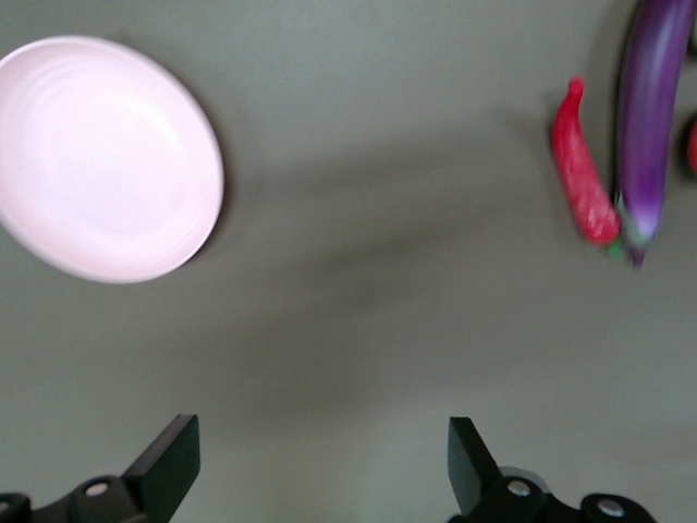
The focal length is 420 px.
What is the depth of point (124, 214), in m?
0.381
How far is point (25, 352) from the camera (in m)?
0.439
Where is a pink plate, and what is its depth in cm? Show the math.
Pixel: (112, 166)
Endpoints: (111, 41), (111, 281)
Size in the image = 281 − 41 = 240 px
Real size ≈ 20.1 cm
Distance = focal length × real size ÷ size in the image = 420 × 20.1 ÷ 240 = 35.2 cm
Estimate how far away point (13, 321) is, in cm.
42.6
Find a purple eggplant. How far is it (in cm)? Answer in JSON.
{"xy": [659, 38], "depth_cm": 31.5}
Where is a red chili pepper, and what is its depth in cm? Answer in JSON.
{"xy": [589, 201], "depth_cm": 37.6}
